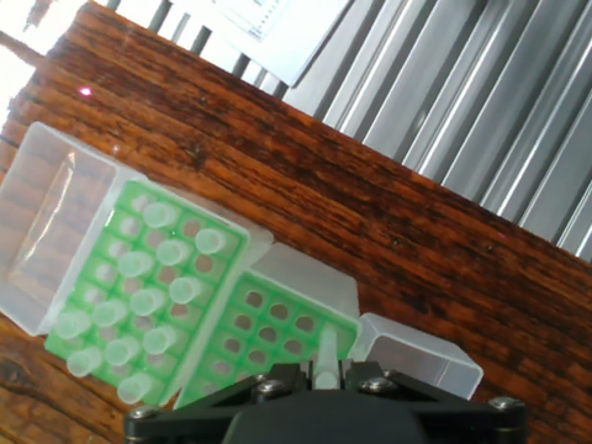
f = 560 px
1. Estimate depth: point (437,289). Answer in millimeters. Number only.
483
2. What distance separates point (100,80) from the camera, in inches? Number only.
19.2
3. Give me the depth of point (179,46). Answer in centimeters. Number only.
48.4
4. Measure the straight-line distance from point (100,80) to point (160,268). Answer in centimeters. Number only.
21.5
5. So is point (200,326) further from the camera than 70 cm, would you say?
Nope
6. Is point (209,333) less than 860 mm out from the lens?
Yep
